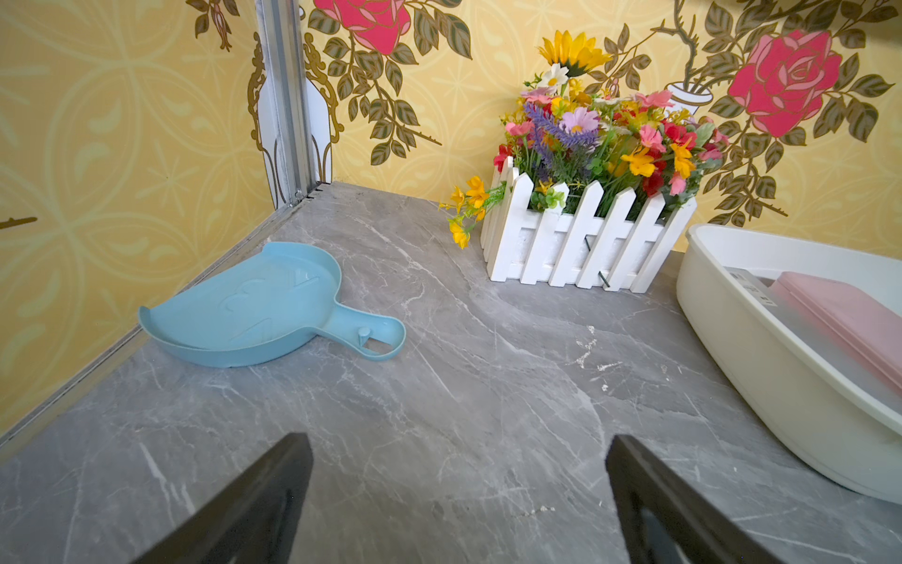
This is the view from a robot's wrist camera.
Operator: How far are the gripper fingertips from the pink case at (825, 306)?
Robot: 0.434 meters
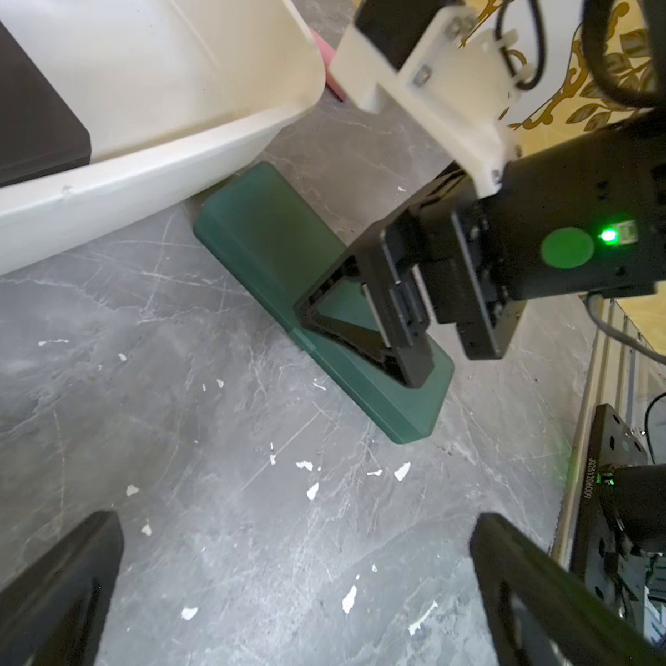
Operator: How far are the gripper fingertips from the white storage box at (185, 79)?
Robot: 0.299 meters
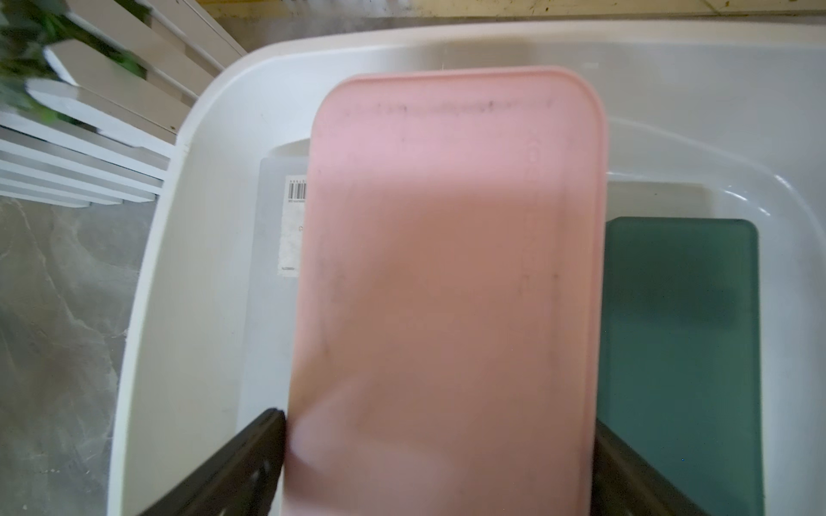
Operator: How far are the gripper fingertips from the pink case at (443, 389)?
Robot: 0.021 meters
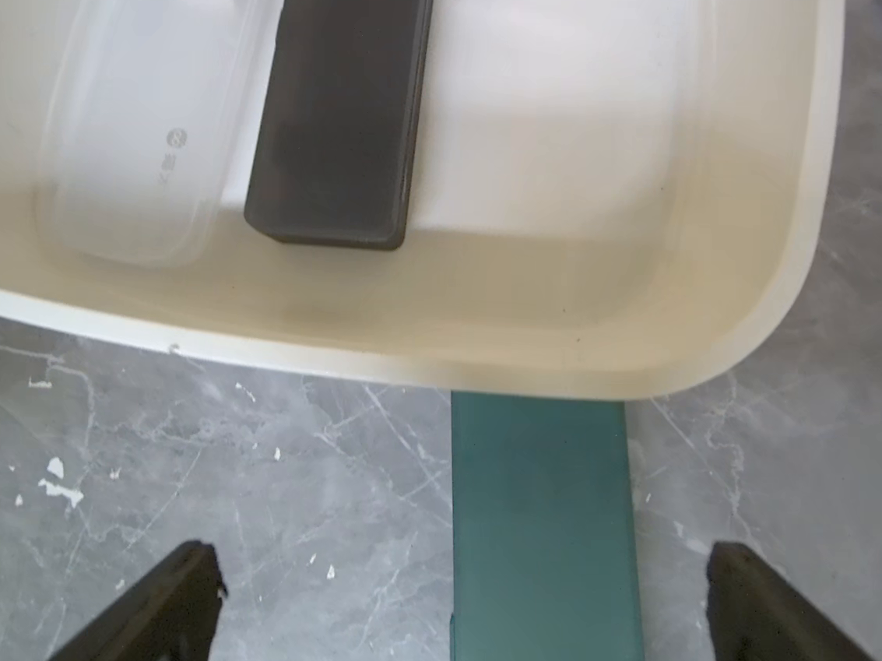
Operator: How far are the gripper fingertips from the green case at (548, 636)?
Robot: 0.130 meters
